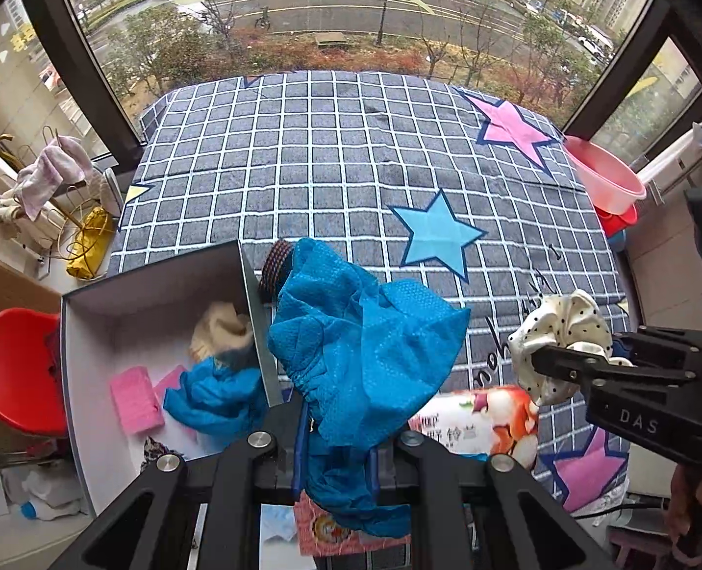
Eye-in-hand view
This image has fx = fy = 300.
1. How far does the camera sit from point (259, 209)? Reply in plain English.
The distance from the camera to point (259, 209) is 35.3 cm.
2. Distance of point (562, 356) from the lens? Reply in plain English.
Measured from the camera, point (562, 356) is 13.9 cm away.
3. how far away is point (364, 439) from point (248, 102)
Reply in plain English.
Straight-line distance, point (248, 102) to point (364, 439): 52.0 cm.
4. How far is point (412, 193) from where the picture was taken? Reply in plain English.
The distance from the camera to point (412, 193) comes out to 38.5 cm.
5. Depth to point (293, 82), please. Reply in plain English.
Seen from the camera, point (293, 82) lies at a depth of 43.1 cm.
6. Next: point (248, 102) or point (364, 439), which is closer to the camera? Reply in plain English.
Between point (248, 102) and point (364, 439), the one closer to the camera is point (364, 439).
